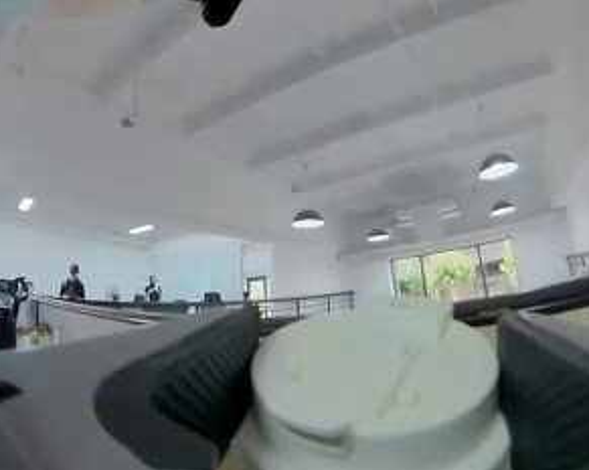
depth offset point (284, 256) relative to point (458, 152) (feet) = 6
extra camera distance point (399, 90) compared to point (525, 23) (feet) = 5
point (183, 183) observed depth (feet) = 17
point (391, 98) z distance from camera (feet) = 12
